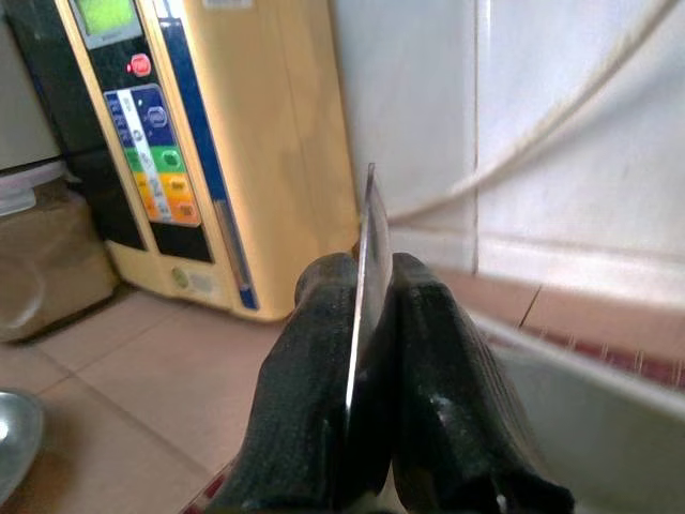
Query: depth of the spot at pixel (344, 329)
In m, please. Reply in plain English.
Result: The spot at pixel (344, 329) has a depth from the camera of 0.063m.
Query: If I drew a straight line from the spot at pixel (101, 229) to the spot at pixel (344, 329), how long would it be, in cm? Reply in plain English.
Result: The spot at pixel (101, 229) and the spot at pixel (344, 329) sit about 40.9cm from each other.
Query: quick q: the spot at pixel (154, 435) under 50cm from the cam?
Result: yes
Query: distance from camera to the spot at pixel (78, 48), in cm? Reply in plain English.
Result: Relative to the camera, the spot at pixel (78, 48) sits at a depth of 29.8cm.
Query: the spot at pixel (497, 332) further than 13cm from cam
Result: yes
